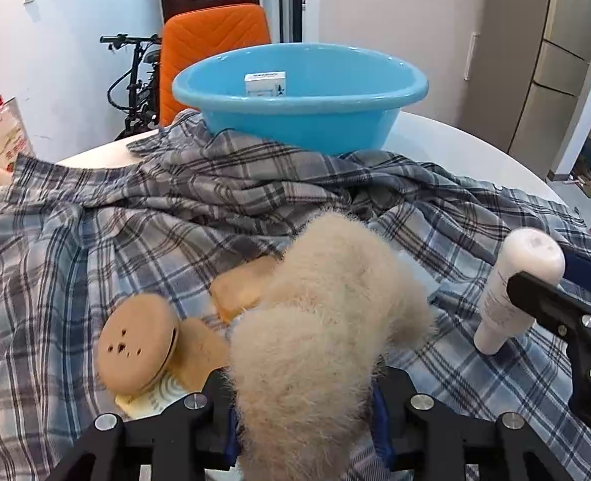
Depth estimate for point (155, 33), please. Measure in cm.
262.1 cm
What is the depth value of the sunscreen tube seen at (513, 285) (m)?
0.119 m
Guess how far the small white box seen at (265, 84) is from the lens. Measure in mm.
390 mm
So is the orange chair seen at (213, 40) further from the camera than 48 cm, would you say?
yes
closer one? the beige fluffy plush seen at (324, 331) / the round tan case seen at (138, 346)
the beige fluffy plush
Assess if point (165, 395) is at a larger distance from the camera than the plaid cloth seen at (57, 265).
no
